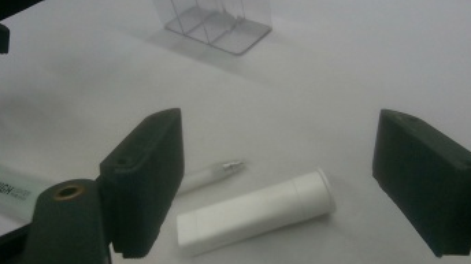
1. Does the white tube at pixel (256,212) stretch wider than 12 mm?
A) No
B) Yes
B
